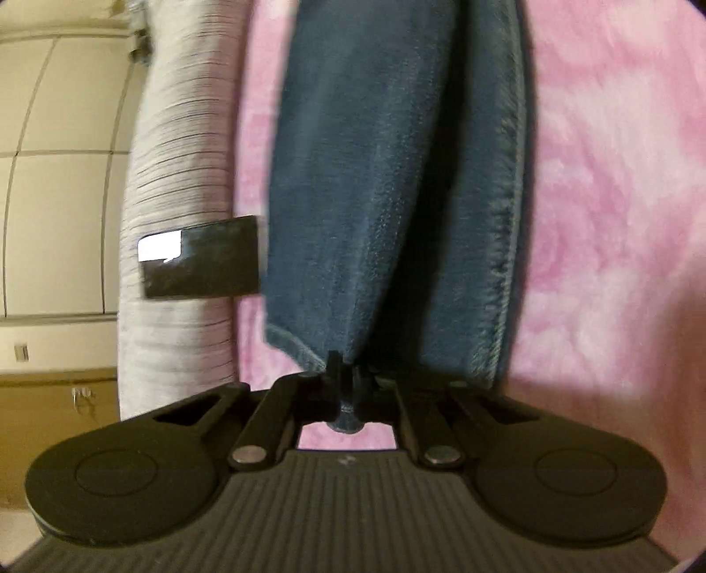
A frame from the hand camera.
<question>Depth check: which is nearer the camera, the jeans near column 388, row 176 or the pink bed near column 617, row 220?</question>
<answer>pink bed</answer>
<question>The point at column 346, row 280 — depth in centimeters? Number only.</question>
<answer>15.6</answer>
<question>Depth estimate for the point at column 412, row 133, please. Measure in centimeters. Number only.</question>
<answer>12.1</answer>
